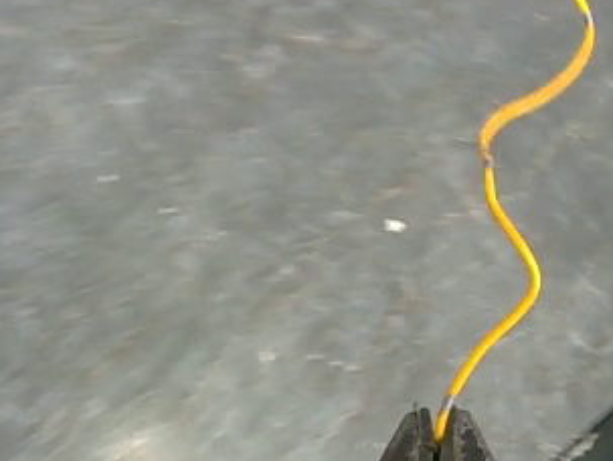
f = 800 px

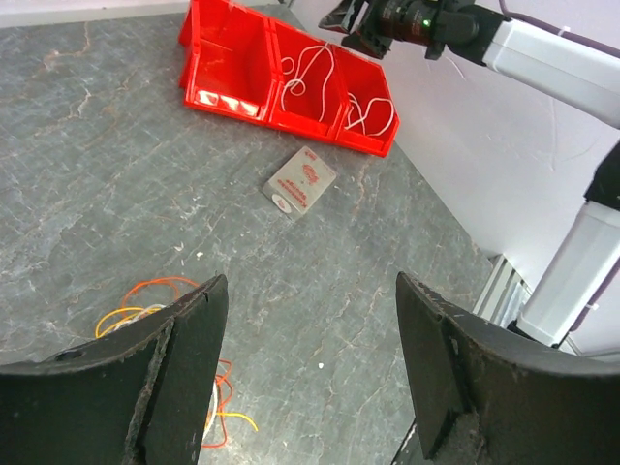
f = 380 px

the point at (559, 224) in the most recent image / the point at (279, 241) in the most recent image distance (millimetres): 552
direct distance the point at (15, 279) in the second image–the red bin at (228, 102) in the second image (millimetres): 325
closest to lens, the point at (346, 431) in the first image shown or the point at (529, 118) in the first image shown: point at (346, 431) in the first image shown
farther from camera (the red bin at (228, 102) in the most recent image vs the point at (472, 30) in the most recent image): red bin at (228, 102) in the most recent image
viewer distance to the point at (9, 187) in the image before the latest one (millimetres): 324
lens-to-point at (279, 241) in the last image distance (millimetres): 521
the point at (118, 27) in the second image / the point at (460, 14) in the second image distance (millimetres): 458
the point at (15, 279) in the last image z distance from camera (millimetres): 346
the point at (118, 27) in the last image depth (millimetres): 528
